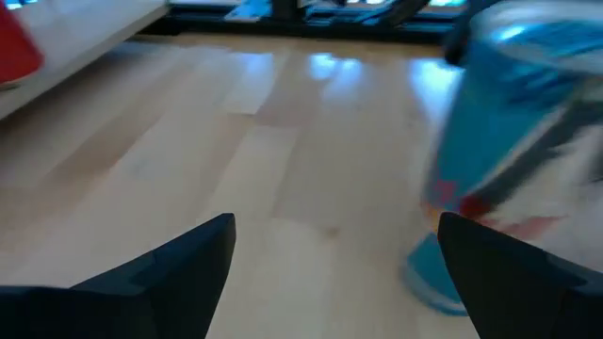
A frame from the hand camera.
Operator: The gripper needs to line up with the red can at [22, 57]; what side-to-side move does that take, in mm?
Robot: 239 millimetres to the left
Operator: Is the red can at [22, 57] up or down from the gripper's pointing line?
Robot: Up
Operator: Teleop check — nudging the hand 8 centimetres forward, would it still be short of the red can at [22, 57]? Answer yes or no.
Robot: Yes
